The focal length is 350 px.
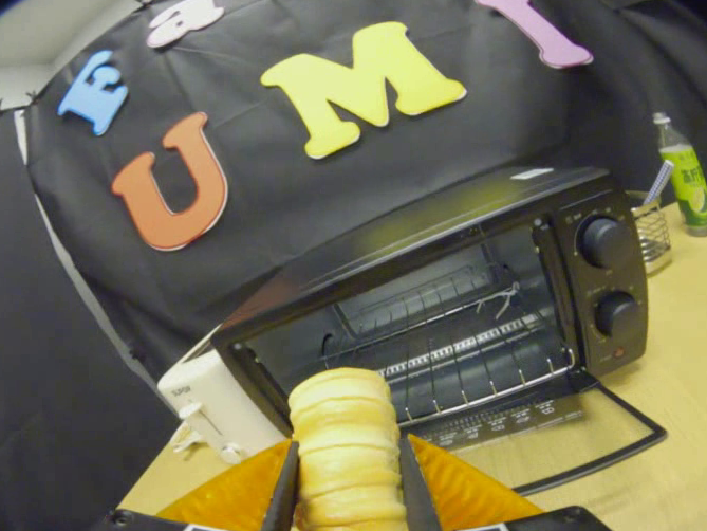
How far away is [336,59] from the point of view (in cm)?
61.9

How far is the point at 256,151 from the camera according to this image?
2.137 ft

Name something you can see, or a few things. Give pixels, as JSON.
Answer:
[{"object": "green bottle", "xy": [684, 181]}]

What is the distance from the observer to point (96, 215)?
0.717m

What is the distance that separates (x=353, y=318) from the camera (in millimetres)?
446

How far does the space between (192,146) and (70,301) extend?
530 mm

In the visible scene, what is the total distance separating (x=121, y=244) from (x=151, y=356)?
34.1 centimetres

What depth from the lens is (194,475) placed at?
13.09 inches

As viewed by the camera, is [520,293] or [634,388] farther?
[520,293]

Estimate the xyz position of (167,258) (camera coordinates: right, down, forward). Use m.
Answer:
(-0.418, -0.032, 0.706)

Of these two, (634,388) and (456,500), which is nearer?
(456,500)

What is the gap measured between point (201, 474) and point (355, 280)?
14.45 inches

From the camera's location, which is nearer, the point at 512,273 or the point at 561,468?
the point at 561,468

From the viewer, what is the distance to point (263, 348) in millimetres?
267

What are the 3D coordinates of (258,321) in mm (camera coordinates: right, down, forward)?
(-68, 44, 238)

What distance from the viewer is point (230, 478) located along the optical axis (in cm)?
9.0

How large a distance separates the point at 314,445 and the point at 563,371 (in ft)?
0.684

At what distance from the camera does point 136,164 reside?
0.697 meters
